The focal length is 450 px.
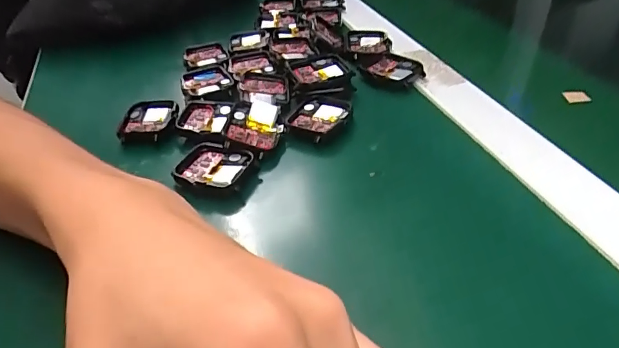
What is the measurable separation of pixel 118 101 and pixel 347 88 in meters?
0.280

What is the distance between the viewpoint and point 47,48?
470 mm

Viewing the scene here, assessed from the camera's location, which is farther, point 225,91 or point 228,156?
point 225,91

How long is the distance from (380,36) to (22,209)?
0.312 m

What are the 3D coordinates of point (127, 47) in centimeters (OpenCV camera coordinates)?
(-18.5, -12.8, 46.0)

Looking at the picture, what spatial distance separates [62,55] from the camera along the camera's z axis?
0.473 metres

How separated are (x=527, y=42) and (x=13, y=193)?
83.7cm

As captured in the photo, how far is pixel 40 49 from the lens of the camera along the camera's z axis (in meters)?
0.475

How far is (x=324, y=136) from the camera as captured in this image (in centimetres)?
29.3

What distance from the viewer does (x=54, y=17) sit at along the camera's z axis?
458 millimetres

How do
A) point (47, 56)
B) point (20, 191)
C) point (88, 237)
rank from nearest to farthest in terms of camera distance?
point (88, 237)
point (20, 191)
point (47, 56)

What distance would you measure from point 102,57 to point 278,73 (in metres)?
0.224

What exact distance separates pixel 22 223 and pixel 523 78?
851 mm

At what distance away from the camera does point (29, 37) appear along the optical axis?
0.468 metres

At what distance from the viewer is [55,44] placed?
46.4 centimetres

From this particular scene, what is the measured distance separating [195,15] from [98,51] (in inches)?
4.22

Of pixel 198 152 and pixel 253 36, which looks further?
pixel 253 36

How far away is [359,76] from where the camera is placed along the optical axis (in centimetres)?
35.0

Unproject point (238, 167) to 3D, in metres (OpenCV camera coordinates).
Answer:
(-0.043, -0.004, 0.275)

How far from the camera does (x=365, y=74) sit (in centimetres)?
35.6

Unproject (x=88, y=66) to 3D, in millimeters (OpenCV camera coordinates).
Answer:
(-232, -113, 476)

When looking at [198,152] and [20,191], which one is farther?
[198,152]

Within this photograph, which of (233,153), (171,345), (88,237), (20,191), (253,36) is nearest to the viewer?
(171,345)
